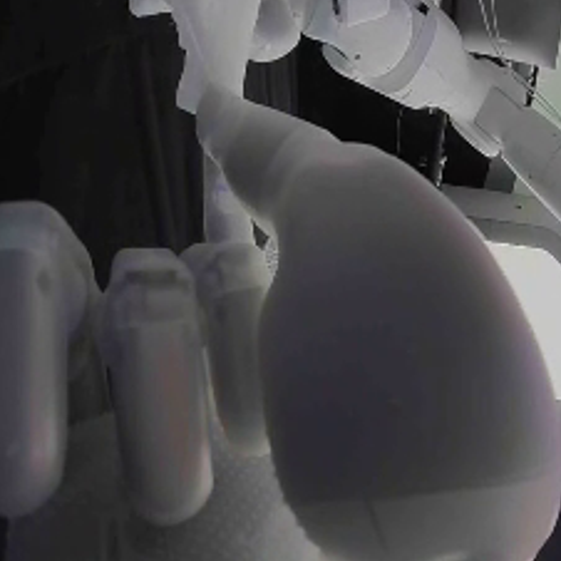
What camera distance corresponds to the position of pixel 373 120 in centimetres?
267.7

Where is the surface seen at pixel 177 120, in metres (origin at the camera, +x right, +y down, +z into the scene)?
(-0.398, -0.482, 1.175)

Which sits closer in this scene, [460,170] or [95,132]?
[95,132]

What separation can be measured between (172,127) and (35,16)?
0.668 meters

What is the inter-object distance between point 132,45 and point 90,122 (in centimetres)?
25.5

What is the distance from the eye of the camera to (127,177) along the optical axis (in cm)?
96.7

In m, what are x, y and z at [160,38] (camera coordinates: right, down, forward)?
(-0.415, -0.643, 0.958)

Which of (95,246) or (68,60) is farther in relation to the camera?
(95,246)

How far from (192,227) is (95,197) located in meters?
0.625

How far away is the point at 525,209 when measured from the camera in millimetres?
2717

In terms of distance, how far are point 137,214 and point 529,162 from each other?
106.9cm

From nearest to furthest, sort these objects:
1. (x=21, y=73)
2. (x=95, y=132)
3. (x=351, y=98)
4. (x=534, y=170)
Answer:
(x=534, y=170) < (x=21, y=73) < (x=95, y=132) < (x=351, y=98)

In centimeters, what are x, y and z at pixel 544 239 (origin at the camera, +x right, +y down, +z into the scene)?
(234.4, -21.3, 240.4)

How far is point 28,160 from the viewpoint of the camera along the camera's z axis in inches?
23.43

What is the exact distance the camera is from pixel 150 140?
104.4 centimetres

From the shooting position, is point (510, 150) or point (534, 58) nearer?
point (510, 150)

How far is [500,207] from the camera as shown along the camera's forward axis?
2.772m

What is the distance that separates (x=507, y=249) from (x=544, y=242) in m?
0.524

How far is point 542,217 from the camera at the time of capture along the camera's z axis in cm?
260.8

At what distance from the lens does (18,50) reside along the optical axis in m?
0.498

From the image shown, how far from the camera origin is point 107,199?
89.1cm

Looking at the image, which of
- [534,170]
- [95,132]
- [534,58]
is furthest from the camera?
[534,58]

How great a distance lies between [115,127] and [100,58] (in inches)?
6.79
